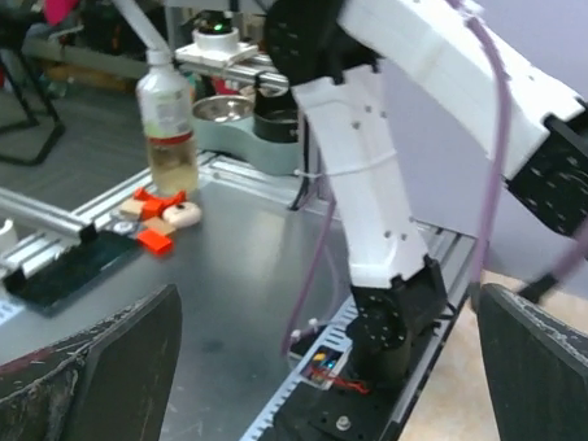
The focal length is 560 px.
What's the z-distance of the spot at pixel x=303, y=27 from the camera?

0.436 meters.

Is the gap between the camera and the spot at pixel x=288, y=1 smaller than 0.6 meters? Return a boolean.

True

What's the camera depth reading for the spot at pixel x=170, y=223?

0.845 meters.

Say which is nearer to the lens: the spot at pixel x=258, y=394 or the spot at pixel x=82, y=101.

The spot at pixel x=258, y=394.

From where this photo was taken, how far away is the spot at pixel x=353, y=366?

0.596 meters.

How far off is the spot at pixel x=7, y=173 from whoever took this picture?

2.718 meters.

